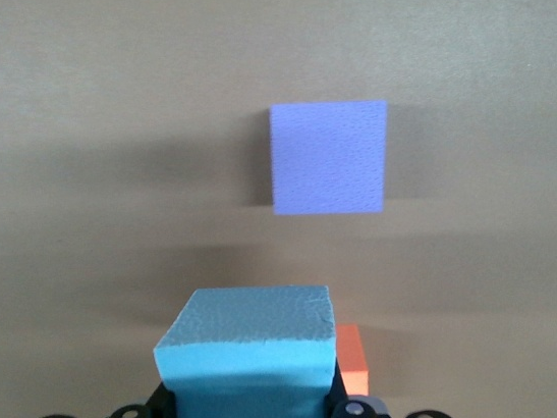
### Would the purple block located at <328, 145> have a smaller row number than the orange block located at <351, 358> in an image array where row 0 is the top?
yes

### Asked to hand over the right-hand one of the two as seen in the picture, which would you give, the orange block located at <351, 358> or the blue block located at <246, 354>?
the orange block

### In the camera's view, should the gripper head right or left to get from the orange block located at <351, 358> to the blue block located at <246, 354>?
left

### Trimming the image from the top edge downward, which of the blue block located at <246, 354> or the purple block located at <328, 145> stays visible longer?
the blue block

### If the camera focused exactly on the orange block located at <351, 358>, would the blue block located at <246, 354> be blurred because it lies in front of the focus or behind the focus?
in front of the focus

